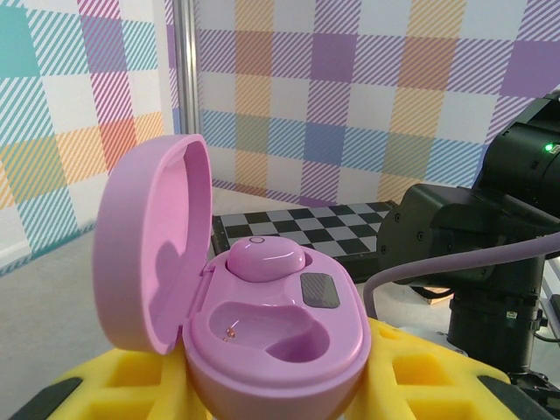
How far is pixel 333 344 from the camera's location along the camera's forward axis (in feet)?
0.21

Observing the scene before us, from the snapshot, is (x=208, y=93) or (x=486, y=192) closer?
(x=486, y=192)

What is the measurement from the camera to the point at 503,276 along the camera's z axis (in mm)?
243

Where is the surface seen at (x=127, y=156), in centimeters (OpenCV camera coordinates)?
(-2.7, -1.0, 6.1)

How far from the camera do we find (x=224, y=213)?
2.264 ft

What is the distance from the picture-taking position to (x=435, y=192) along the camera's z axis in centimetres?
22.6

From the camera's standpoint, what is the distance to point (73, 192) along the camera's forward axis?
598 mm

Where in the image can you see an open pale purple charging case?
[276, 350]

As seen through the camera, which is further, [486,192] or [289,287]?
[486,192]

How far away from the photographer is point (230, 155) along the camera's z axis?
863mm

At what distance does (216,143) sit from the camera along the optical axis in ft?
2.83

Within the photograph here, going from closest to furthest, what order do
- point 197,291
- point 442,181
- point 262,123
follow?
point 197,291, point 442,181, point 262,123

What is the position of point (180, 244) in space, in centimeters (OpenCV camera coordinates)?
(-2.6, 0.9, 9.6)

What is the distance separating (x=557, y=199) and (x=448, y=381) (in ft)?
0.71

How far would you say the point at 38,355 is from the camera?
1.187 feet

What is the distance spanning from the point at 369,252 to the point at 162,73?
23.07 inches

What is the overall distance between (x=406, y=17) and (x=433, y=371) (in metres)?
0.70

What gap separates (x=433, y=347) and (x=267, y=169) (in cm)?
78.2
